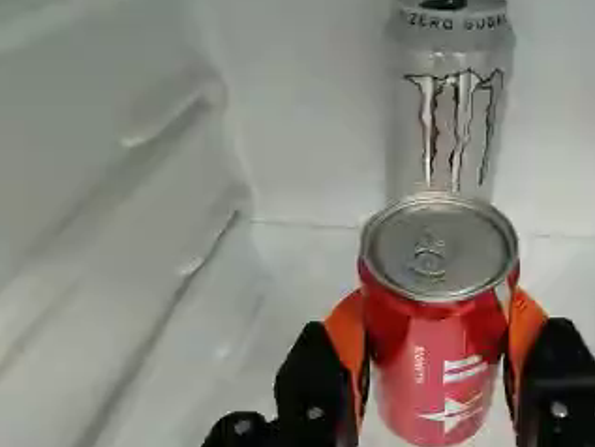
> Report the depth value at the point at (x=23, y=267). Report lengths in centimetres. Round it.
20 centimetres
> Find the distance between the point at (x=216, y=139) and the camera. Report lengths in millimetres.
313 millimetres
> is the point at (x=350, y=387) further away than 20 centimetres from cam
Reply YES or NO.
NO
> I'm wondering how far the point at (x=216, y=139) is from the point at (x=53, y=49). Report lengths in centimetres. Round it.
12 centimetres
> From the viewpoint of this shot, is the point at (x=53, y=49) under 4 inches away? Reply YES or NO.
NO
